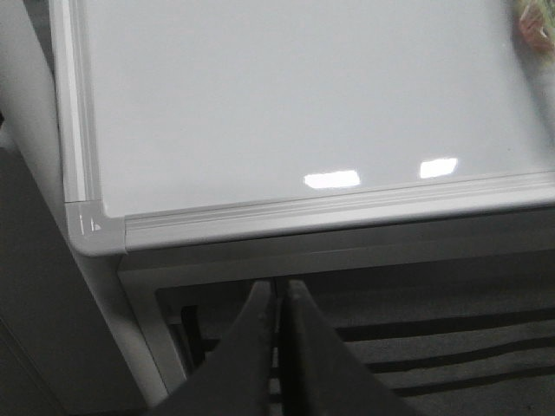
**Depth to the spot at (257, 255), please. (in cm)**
The depth is 26.0 cm.

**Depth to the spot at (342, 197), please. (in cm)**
The depth is 23.8 cm.

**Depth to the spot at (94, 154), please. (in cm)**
The depth is 24.3 cm.

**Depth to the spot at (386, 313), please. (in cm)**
The depth is 33.6 cm.

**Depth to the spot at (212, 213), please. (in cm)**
The depth is 24.2 cm.

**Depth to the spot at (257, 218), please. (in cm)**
The depth is 23.9 cm.

